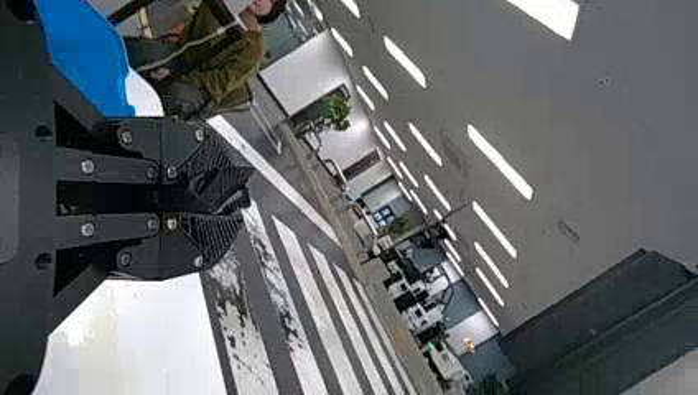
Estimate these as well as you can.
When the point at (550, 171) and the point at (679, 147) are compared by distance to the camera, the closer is the point at (679, 147).
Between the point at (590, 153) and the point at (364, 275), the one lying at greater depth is the point at (364, 275).
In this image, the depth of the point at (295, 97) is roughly 7.8 m.
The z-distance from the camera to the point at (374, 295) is 7.1 m.
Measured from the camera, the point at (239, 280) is 2.4 m away.
